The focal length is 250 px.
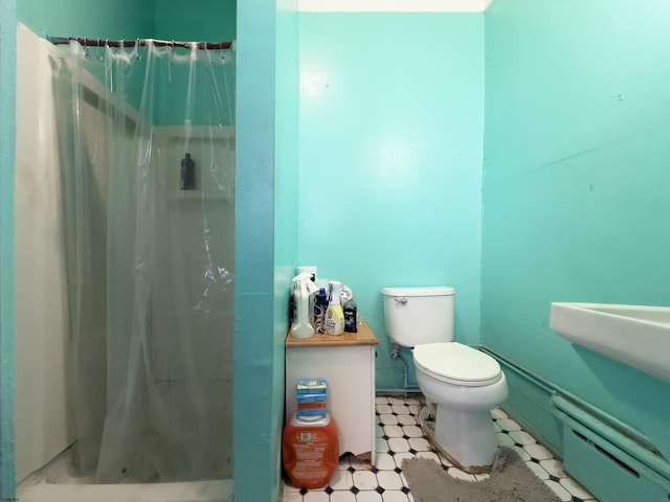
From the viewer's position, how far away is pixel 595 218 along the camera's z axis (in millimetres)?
959

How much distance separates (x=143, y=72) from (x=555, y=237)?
1.83 metres

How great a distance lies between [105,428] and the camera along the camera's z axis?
2.86 ft

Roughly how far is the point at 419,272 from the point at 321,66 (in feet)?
4.59

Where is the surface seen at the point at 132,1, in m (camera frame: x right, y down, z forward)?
(-1.03, -1.27, 1.26)

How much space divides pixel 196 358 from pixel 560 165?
5.64 ft

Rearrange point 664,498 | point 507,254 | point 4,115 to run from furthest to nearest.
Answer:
point 507,254 → point 664,498 → point 4,115

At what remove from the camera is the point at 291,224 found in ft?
3.80

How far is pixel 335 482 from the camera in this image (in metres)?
0.95

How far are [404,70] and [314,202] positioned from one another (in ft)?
3.22

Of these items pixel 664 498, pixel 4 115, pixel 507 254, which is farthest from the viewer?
pixel 507 254

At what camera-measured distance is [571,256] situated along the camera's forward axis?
1.04 m

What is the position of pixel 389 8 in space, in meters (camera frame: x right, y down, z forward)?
(0.34, -1.48, 1.52)

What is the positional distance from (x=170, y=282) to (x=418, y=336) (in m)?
1.23

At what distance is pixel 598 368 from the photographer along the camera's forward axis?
87 cm

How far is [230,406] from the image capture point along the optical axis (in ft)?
3.21

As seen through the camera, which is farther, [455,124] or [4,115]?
[455,124]

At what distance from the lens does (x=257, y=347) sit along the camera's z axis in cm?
67

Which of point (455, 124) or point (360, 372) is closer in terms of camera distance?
point (360, 372)

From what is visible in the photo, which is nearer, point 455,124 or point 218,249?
point 218,249

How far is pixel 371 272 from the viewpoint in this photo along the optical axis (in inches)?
60.9

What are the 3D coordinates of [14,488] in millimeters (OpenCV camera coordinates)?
(-462, 343, 359)

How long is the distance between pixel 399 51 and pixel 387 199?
907 mm
